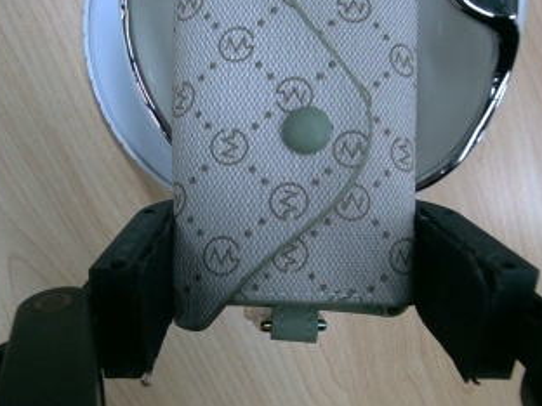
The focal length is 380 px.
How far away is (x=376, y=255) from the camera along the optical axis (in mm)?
87

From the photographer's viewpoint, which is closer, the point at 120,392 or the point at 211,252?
the point at 211,252

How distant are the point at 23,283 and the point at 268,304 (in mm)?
154

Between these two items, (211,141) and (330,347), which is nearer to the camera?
(211,141)

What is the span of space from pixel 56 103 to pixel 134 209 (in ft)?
0.204

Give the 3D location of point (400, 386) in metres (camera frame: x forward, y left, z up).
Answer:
(0.265, -0.090, -0.128)

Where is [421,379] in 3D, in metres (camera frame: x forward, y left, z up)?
(0.271, -0.107, -0.126)

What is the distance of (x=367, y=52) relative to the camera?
0.277 ft

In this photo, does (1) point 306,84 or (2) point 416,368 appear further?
(2) point 416,368

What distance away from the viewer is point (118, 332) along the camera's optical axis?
6.8 centimetres

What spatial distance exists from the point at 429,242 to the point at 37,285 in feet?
0.600

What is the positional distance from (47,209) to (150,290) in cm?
13.9

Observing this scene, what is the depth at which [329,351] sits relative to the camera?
0.243 meters

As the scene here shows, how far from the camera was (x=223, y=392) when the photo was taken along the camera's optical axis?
22.3cm

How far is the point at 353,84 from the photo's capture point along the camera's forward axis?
8.4cm

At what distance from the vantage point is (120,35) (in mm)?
168

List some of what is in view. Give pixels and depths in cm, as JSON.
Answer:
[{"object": "small fabric pouch", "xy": [294, 157], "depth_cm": 8.4}]

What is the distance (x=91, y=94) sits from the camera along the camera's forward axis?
0.590 ft
